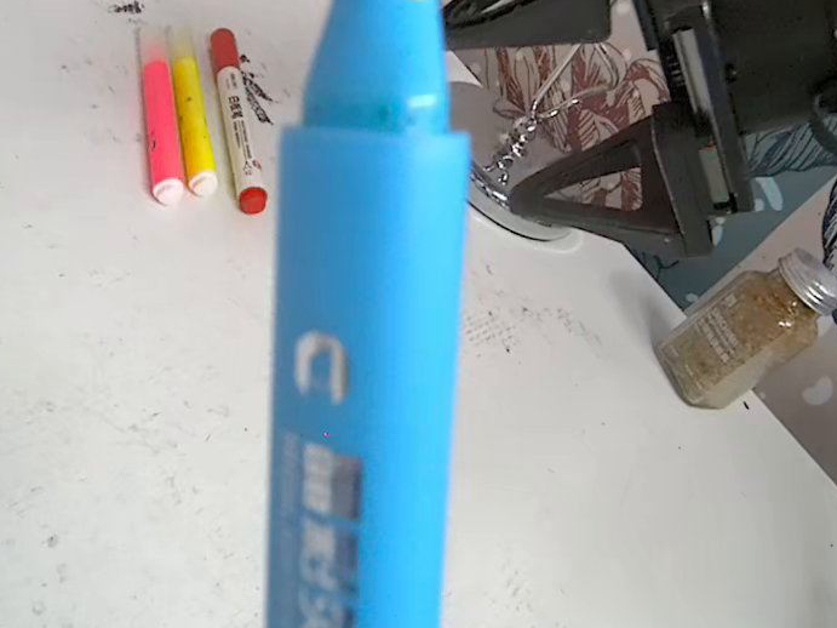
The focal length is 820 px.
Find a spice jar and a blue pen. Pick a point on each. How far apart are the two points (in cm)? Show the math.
Spice jar: at (746, 327), depth ≈ 54.2 cm
Blue pen: at (376, 155), depth ≈ 5.6 cm
Gap across the image ≈ 27.7 cm
Depth gap = 54.2 - 5.6 = 48.6 cm
Distance = sqrt(gap across the image^2 + depth gap^2) = sqrt(27.7^2 + 48.6^2) = 55.9 cm
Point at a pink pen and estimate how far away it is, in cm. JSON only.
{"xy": [165, 165], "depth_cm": 41.9}
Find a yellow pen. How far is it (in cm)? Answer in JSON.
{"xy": [182, 34], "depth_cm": 52.3}
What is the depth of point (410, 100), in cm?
5.7
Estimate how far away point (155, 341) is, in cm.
36.1
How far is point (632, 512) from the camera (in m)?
0.464
